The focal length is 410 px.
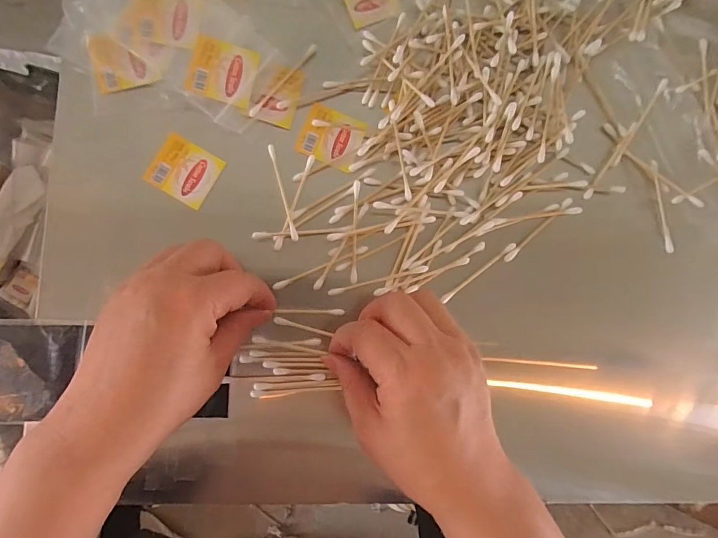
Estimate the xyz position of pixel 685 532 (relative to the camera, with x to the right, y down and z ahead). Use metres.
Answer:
(0.603, 0.491, 0.837)

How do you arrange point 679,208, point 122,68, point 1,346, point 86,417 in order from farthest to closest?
point 679,208, point 122,68, point 1,346, point 86,417

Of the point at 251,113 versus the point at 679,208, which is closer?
the point at 251,113

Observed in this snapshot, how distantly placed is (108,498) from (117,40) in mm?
280

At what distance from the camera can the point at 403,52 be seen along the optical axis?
299 mm

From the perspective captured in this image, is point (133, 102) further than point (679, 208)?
No

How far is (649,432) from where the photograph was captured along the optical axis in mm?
350

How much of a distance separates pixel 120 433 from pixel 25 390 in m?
0.116

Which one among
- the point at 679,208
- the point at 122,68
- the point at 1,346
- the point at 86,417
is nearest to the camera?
the point at 86,417

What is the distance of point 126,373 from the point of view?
0.619ft

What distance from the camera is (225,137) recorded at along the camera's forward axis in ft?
0.919

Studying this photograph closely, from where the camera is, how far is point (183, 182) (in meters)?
0.277

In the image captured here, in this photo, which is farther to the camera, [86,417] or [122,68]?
[122,68]

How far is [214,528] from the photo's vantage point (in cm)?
67.4

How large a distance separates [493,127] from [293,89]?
0.145 meters

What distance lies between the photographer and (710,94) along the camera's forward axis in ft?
1.168

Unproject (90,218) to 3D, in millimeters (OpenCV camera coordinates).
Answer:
(-180, -34, 261)

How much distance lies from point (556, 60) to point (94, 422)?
0.377 m

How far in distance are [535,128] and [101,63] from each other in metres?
0.312

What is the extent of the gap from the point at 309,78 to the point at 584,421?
370mm

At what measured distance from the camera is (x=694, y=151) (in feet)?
1.098

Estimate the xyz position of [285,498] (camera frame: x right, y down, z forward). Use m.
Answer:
(-0.052, 0.157, 0.281)

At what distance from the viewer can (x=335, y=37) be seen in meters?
0.302
